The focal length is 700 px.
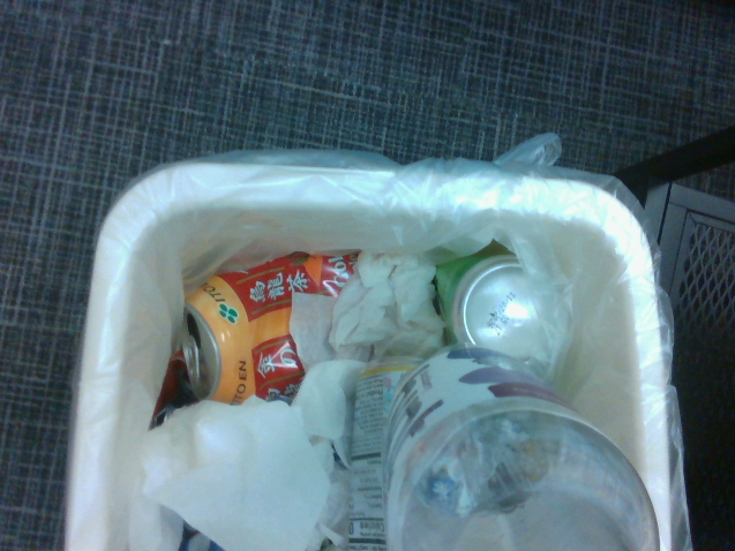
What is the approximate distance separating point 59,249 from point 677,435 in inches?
21.65

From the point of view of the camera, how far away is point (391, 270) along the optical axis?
0.387 metres

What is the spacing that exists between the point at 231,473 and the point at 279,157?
13.6cm

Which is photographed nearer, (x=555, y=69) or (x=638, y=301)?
(x=638, y=301)

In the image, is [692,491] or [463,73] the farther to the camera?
[463,73]

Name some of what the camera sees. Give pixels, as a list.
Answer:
- bottle (524, 478)

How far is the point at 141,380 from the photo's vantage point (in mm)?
282

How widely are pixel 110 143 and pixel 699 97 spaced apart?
612mm

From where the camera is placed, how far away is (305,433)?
1.043 ft

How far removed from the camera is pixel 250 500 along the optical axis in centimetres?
30.0

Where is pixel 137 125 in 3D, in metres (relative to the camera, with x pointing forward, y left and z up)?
(0.663, 0.216, 0.142)

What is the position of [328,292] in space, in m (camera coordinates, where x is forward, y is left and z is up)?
(0.394, 0.022, -0.009)

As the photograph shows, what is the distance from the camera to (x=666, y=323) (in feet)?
0.964

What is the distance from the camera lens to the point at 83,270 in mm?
650

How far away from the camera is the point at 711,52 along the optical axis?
765 mm

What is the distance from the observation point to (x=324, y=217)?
284 mm

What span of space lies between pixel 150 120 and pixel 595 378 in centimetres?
50.6

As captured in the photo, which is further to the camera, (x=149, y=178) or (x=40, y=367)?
(x=40, y=367)
